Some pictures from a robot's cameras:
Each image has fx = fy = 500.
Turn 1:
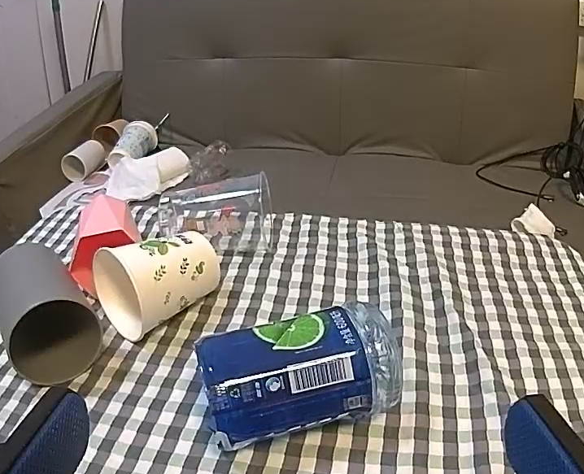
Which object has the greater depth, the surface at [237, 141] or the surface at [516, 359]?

The surface at [237, 141]

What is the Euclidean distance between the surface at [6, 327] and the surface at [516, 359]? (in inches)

About 14.2 inches

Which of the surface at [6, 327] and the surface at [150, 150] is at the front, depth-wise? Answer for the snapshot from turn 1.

The surface at [6, 327]

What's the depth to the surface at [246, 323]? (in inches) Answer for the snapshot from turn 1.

About 15.0 inches

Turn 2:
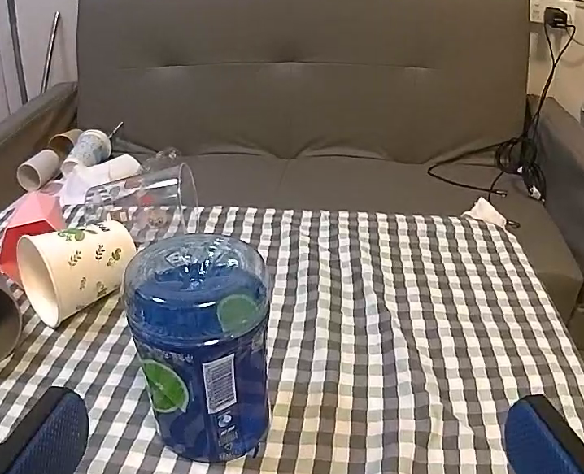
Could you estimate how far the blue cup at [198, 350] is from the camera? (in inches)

About 8.4 inches

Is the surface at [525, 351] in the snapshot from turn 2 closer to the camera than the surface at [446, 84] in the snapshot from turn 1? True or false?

True

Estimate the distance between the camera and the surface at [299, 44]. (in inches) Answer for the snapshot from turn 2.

About 44.9 inches

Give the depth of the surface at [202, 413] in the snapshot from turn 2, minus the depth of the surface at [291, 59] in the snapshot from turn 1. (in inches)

-36.7 inches

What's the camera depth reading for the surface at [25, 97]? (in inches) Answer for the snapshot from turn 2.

About 50.3 inches

